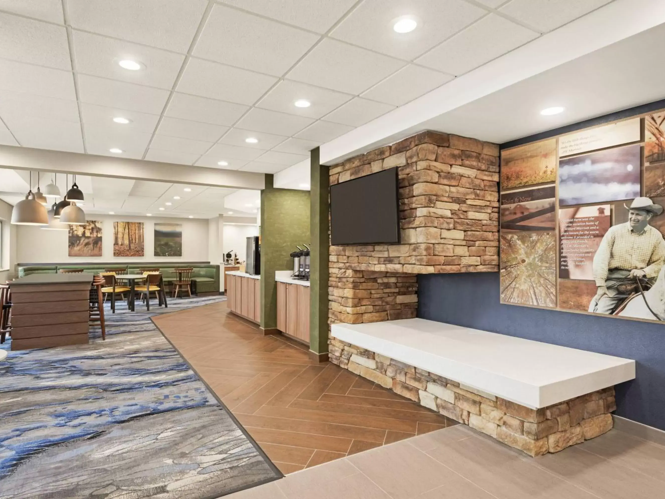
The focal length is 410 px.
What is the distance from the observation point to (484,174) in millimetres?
3552

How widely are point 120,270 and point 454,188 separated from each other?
11.0 metres

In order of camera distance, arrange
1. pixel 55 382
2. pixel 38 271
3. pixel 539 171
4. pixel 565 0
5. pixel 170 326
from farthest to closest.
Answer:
pixel 38 271 → pixel 170 326 → pixel 55 382 → pixel 539 171 → pixel 565 0

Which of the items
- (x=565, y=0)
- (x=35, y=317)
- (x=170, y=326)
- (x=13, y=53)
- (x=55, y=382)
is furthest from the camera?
(x=170, y=326)

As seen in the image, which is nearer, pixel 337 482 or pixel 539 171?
pixel 337 482

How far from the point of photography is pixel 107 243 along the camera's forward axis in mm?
11912

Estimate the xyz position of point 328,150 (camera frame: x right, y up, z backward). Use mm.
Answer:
(-44, 1075, -4386)

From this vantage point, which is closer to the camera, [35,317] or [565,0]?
[565,0]

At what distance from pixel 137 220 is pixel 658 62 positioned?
41.6 ft

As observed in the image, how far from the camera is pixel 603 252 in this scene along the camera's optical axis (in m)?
2.87

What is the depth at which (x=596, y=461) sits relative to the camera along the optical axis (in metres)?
2.41

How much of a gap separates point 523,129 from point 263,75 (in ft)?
6.71

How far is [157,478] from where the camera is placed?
2214mm

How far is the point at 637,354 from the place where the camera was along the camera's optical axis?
8.92 feet

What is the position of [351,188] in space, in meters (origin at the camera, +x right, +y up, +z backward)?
(0.19, 0.60, -4.05)

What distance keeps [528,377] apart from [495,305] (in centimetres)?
134

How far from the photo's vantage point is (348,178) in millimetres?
4268

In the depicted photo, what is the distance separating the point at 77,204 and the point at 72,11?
8.86 meters

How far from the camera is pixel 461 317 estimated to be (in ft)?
12.8

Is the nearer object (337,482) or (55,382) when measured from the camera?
(337,482)

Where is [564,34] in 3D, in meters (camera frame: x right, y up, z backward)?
(1.22, 1.13, -2.14)

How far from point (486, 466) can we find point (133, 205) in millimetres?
9730

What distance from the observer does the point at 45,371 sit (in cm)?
421
